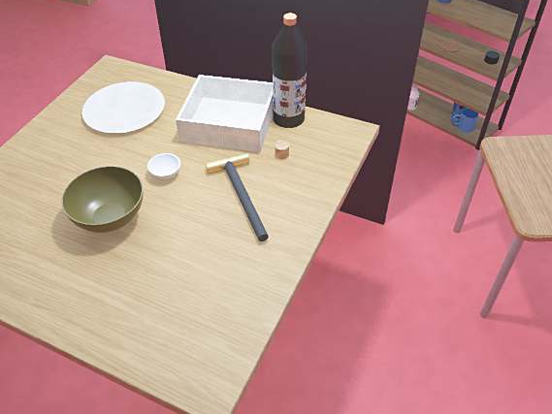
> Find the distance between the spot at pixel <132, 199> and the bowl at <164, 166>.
14 cm
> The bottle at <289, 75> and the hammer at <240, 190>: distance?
32 cm
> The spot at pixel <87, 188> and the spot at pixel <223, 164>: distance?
34 cm
